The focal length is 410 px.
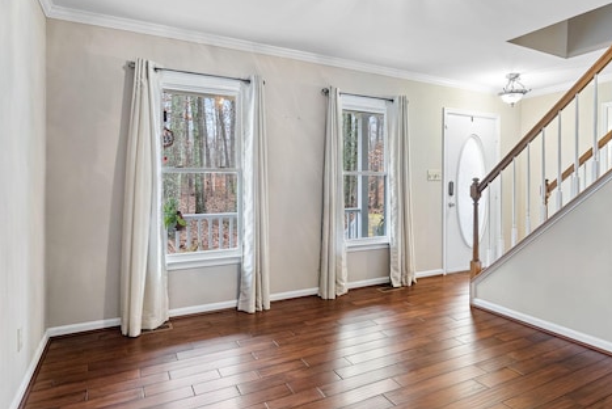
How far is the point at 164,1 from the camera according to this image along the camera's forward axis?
3.11m

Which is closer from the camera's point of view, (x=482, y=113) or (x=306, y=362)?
(x=306, y=362)

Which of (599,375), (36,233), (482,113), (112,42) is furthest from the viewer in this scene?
(482,113)

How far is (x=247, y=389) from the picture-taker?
246 cm

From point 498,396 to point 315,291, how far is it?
2379mm

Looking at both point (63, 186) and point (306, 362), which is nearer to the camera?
point (306, 362)

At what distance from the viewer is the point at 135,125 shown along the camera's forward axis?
11.2 feet

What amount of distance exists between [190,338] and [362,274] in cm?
210

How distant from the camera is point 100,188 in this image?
137 inches

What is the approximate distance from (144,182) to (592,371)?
3.52m

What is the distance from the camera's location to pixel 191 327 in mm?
3564

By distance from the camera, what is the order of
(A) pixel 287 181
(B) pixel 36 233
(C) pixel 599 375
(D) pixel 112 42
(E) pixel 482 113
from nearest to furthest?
(C) pixel 599 375
(B) pixel 36 233
(D) pixel 112 42
(A) pixel 287 181
(E) pixel 482 113

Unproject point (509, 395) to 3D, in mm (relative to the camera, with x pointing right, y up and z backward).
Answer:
(1162, -1088, -2242)

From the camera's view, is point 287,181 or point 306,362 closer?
point 306,362

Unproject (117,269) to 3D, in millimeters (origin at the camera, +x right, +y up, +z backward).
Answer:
(-1543, -535, -3556)

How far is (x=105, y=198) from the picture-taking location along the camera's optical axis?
11.5 ft

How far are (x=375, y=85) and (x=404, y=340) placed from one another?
285 centimetres

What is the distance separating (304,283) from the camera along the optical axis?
4.33m

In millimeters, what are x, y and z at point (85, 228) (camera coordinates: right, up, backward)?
(-1737, -192, -3450)

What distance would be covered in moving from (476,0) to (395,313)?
2.68 meters

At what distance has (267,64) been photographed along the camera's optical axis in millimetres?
4055

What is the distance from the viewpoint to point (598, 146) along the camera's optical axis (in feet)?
9.53

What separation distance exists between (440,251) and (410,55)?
247 cm
